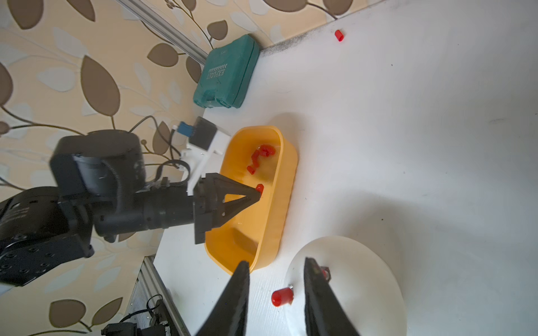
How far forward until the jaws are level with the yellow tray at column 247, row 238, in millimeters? 224
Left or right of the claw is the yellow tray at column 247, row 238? left
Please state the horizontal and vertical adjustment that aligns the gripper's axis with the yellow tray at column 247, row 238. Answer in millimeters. left 56, down 217
